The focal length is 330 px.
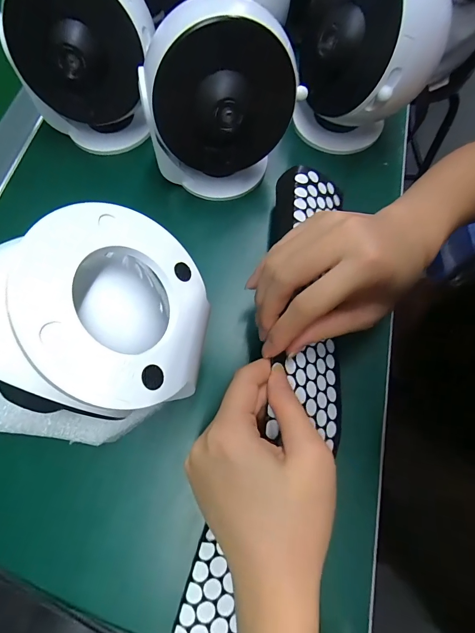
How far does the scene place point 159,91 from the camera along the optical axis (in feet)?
0.655

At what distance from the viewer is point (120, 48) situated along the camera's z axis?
224 millimetres

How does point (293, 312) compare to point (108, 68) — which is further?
point (108, 68)

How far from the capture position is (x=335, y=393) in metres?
0.226

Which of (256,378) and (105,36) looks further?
(105,36)

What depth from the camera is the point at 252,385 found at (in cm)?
17.8

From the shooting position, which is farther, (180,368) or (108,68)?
(108,68)

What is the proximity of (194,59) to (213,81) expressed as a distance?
0.017m

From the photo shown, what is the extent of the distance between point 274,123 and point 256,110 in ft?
0.054

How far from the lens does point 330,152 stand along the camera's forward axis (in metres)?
0.302

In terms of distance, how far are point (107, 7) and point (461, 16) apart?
698 mm

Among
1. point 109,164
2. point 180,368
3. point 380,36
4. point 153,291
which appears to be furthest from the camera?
point 109,164

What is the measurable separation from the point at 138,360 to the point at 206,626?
0.540ft

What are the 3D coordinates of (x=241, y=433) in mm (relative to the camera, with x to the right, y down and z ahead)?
(2, 51, 153)

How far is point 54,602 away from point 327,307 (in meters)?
0.232

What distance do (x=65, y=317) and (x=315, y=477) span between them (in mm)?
121

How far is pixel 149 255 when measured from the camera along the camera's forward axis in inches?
5.83

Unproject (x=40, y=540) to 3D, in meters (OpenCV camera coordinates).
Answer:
(-0.130, 0.146, 0.225)

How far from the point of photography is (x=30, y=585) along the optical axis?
0.206 metres

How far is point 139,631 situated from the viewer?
0.205 meters

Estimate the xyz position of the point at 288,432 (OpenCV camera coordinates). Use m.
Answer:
(0.024, 0.055, 0.167)

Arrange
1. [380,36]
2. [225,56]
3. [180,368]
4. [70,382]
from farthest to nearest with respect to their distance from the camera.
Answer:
[380,36]
[225,56]
[180,368]
[70,382]

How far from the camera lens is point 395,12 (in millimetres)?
200
